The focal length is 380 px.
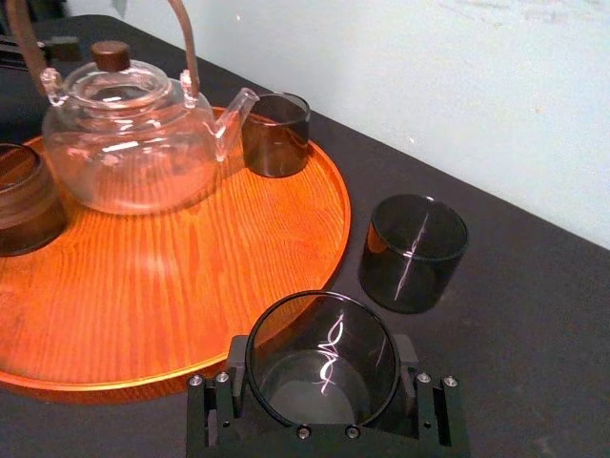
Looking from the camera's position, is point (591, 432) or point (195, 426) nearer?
point (195, 426)

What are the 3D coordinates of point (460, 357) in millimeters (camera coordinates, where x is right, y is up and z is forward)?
(100, -80, 244)

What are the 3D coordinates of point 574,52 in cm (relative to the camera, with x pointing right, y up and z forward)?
(21.1, 14.3, 29.3)

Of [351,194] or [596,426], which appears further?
[351,194]

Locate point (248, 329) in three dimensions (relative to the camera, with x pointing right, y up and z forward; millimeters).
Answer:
(-39, -63, 247)

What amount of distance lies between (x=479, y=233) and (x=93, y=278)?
32.0cm

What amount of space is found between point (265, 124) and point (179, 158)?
0.267 ft

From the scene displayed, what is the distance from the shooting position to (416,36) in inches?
14.49

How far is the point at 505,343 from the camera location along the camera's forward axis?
25.3 cm

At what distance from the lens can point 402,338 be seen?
0.17m

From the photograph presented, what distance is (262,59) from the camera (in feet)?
1.74

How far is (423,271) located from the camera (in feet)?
0.78

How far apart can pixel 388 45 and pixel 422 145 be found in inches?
4.43

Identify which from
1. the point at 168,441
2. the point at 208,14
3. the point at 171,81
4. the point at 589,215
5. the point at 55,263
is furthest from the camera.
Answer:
the point at 208,14

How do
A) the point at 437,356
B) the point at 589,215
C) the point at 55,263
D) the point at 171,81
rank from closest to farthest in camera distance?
1. the point at 437,356
2. the point at 55,263
3. the point at 171,81
4. the point at 589,215

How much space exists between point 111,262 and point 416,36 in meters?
0.35

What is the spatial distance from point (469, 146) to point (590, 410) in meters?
0.26

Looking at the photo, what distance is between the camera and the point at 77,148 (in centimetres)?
28.0

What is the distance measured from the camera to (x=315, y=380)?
189mm

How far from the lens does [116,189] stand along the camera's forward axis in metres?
0.29

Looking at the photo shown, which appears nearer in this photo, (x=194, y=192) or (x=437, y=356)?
(x=437, y=356)

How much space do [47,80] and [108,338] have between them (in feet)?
0.67

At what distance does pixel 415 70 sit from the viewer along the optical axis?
38.6cm
